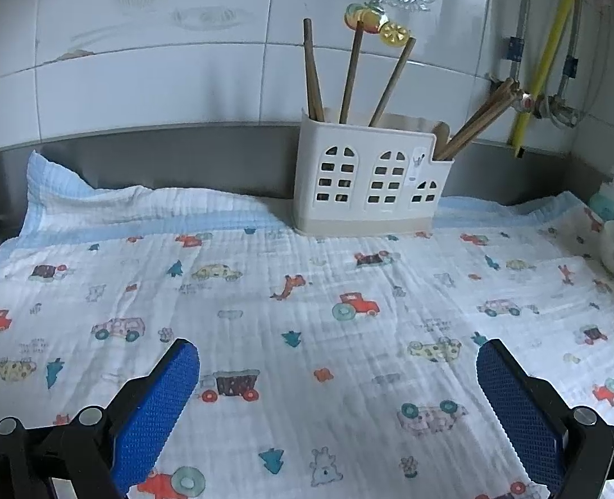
How far is the printed cloth at x=335, y=309 from where the picture was taken? Round it.

12 inches.

Tell me the distance between the camera and the spot at pixel x=235, y=277. Round it.

13 inches.

Guess how far the spot at pixel x=116, y=285 is from the lens. Round it.

12 inches.

How far back from the lens is the can? Round it.

Can not visible.

How far away does the utensil holder sit from the point where this was shot? Round it.

15 inches.

